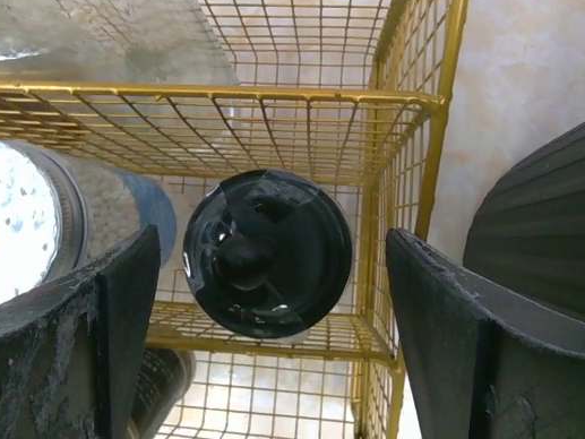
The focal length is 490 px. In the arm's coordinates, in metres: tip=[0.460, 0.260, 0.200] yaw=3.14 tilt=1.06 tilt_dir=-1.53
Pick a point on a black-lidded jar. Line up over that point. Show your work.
Black-lidded jar: at (267, 241)
Going straight down, the gripper lands at: (279, 241)
Gap right in the image ≈ -0.004 m
Gap up in the image ≈ 0.000 m
Image right, in the arm's axes = (cos(yaw), sin(yaw)) = (cos(3.14), sin(3.14)) = (-1.000, 0.002)
Image up, in the arm's axes = (-sin(yaw), cos(yaw)) = (-0.002, -1.000)
Move = gap right × image right + gap up × image up = -0.004 × (-1.000, 0.002) + 0.000 × (-0.002, -1.000) = (0.004, 0.000) m
Target = tip + move = (0.460, 0.260) + (0.004, 0.000) = (0.464, 0.260) m
Distance to move = √(0.004² + 0.000²) = 0.004 m
Lined up before moving (within 0.02 m)? 0.004 < 0.02, so yes
